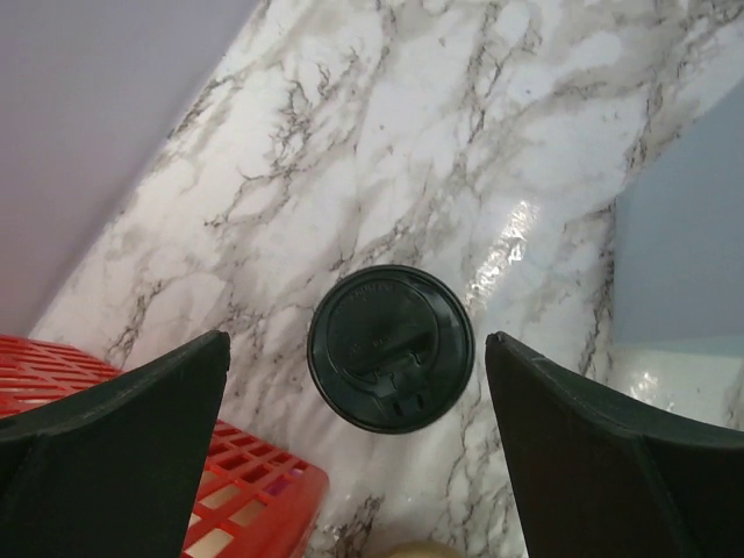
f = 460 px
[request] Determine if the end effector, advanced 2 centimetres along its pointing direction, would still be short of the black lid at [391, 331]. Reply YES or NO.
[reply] YES
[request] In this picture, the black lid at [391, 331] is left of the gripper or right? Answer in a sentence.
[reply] The black lid at [391, 331] is positioned to the gripper's right.
